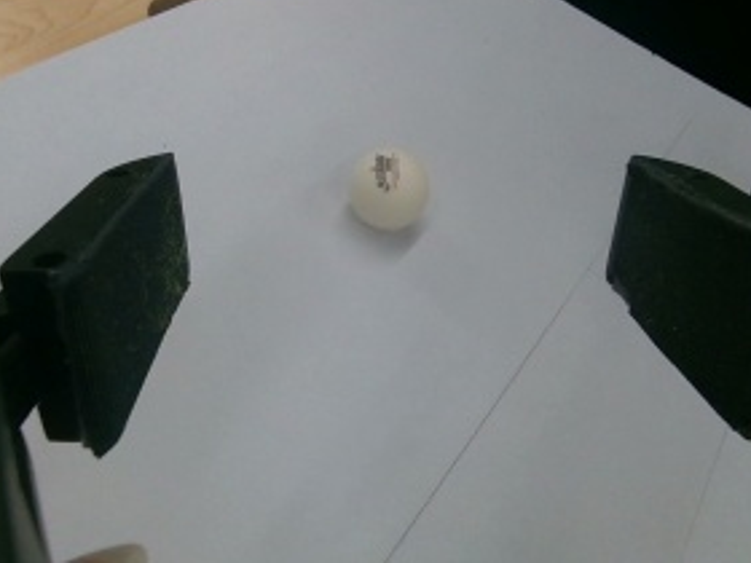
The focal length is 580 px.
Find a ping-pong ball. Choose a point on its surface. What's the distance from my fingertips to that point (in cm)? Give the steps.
Where the fingertips would meet: pixel (387, 215), depth ≈ 10.8 cm
Ping-pong ball: pixel (392, 180), depth ≈ 27.1 cm
Ahead = object depth - fingertip depth = 27.1 - 10.8 = 16.3 cm
Right of the fingertips ≈ 1.0 cm
Down from the fingertips ≈ -2.3 cm
Distance = sqrt(ahead^2 + right^2 + down^2) = sqrt(16.3^2 + 1.0^2 + (-2.3)^2) = 16.5 cm
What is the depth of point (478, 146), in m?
0.356
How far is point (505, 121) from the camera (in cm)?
37.6
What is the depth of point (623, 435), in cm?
26.0
